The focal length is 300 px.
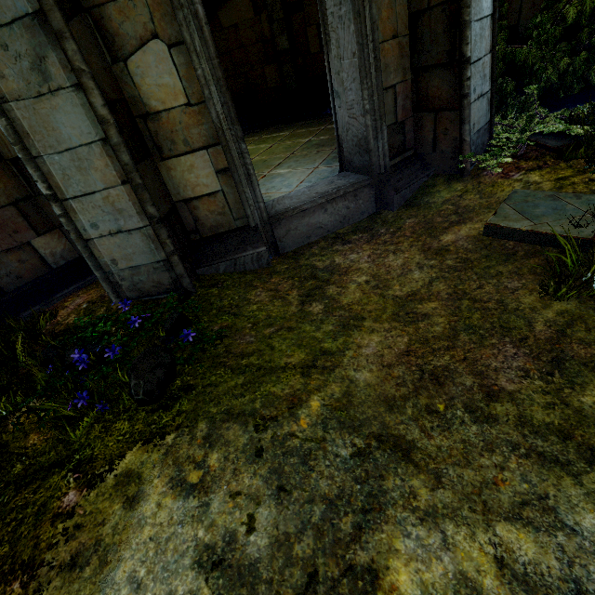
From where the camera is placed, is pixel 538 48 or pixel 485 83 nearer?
pixel 485 83

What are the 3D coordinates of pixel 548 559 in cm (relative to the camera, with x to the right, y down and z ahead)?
(109, 113, 129)

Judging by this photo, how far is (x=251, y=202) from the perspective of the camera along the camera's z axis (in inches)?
143

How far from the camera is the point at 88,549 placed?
1.58 metres

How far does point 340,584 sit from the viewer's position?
4.24ft

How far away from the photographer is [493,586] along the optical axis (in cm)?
125

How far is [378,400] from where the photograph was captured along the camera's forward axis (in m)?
2.02

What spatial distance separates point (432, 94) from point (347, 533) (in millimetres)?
4721

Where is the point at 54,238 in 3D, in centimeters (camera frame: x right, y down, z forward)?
(-328, -80, 401)

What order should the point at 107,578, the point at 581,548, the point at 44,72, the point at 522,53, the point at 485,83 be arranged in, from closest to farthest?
the point at 581,548
the point at 107,578
the point at 44,72
the point at 485,83
the point at 522,53

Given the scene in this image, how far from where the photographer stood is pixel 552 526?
1.37 metres

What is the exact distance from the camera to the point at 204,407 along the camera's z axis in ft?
6.91

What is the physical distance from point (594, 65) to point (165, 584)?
26.0 feet

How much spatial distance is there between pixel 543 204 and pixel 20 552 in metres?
4.69

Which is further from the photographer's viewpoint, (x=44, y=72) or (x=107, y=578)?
(x=44, y=72)

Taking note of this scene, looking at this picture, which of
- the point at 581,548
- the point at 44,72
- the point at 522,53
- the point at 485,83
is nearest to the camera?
the point at 581,548

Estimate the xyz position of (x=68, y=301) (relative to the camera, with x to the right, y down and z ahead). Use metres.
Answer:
(-2.95, 0.05, 3.84)

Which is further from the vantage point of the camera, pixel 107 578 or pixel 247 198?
pixel 247 198

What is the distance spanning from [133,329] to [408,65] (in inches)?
179

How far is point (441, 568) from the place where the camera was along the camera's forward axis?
1.30m

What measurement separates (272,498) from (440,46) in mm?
4827

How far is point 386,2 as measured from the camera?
11.0ft

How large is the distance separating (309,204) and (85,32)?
2.65 meters
